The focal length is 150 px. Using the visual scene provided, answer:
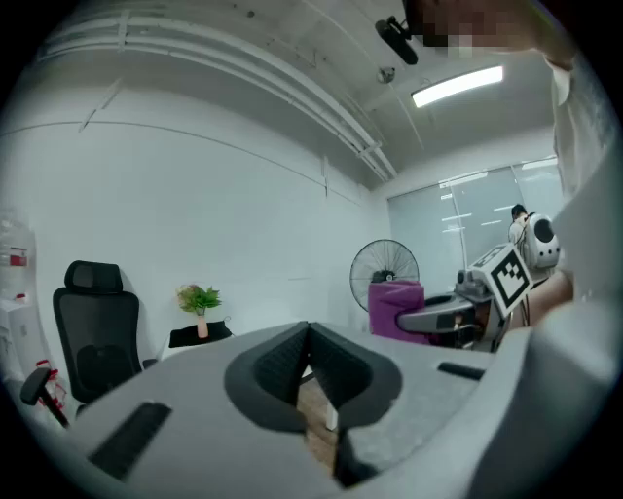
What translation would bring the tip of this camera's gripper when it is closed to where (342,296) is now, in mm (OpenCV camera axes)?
(359, 519, 1610)

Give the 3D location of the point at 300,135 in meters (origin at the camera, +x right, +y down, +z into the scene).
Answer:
(-0.151, -1.471, 1.617)

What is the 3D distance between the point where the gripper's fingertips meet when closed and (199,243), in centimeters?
103.2

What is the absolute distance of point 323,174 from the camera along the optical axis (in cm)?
179.7

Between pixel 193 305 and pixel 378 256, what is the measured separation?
5.320ft

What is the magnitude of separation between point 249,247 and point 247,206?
32.8cm

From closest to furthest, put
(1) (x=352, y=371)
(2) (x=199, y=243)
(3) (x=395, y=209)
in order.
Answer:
(1) (x=352, y=371), (2) (x=199, y=243), (3) (x=395, y=209)

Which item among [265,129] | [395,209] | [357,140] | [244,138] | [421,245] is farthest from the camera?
[395,209]

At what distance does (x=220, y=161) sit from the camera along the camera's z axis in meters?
0.95

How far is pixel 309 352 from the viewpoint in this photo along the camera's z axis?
0.10 m

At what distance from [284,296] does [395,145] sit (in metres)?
3.38

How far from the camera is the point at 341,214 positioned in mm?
1914

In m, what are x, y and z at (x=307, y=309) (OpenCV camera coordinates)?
(-0.046, 0.567, 1.335)

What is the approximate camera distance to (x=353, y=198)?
2.23 metres

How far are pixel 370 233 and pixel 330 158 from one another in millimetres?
1394

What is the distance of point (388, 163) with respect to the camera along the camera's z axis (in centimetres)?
204.3

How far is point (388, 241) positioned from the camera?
1426mm

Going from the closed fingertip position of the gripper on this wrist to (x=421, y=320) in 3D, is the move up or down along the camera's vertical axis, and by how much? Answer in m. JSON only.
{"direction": "down", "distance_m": 0.027}

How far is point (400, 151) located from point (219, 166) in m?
3.11

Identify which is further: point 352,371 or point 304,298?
point 304,298

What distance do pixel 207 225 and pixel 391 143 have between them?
11.402 feet

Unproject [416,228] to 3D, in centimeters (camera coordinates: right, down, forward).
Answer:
(174.7, -35.6, 215.4)

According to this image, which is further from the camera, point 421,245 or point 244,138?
point 421,245

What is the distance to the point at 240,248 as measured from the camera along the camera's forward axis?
1.01 meters

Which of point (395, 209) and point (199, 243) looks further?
point (395, 209)

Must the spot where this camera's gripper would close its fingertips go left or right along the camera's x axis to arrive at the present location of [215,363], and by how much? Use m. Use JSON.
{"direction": "left", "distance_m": 0.050}

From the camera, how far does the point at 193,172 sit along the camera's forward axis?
0.81m
